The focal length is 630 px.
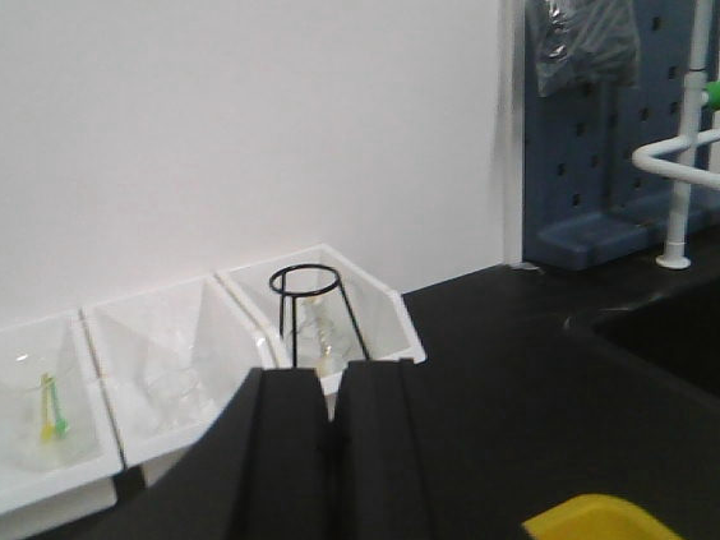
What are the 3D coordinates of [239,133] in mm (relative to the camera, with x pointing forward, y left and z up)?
(738, 143, 162)

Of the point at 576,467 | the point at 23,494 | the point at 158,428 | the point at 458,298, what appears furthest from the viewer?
the point at 458,298

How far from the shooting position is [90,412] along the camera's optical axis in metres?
0.563

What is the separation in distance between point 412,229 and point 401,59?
238 mm

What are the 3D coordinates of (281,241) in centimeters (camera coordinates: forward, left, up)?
(81.5, 10.2, 3.7)

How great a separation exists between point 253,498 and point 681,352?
2.573ft

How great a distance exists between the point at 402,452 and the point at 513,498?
0.523 meters

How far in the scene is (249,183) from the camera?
766 millimetres

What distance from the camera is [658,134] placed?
3.474 ft

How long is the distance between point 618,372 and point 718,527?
223mm

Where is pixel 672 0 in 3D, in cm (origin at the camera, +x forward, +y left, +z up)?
(97.1, -47.0, 40.8)

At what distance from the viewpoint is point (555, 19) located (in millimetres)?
815

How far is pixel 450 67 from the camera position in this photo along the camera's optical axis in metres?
0.853

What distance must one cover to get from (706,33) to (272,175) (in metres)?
0.588

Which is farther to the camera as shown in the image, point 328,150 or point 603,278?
point 603,278

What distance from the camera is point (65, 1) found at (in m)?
0.604

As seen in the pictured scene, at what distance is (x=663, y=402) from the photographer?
0.678m

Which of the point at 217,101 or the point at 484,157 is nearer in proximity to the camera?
the point at 217,101

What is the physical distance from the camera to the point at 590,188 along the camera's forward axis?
102.4 centimetres

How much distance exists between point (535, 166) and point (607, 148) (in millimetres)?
145

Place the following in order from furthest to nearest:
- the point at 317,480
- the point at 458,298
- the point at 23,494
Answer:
the point at 458,298
the point at 23,494
the point at 317,480

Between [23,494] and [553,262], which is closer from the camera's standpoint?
[23,494]

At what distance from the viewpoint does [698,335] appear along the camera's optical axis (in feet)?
2.609
